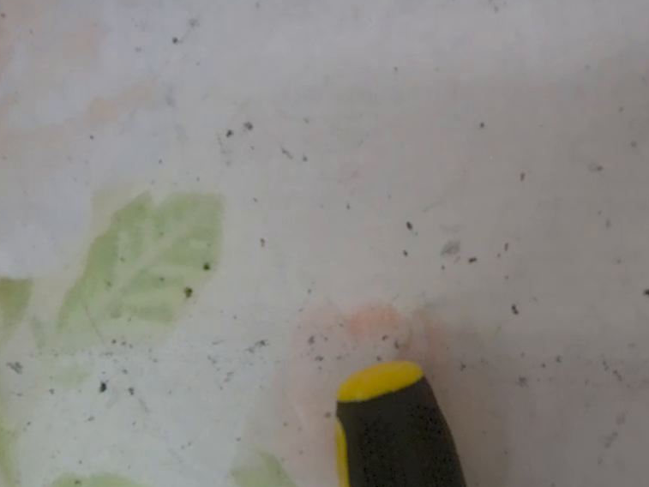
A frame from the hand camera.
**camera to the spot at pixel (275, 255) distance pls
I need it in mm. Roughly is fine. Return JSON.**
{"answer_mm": 142}

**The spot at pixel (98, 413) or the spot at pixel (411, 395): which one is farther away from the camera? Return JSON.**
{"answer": "spot at pixel (98, 413)"}

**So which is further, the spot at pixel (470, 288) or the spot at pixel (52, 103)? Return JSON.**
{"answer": "spot at pixel (52, 103)"}

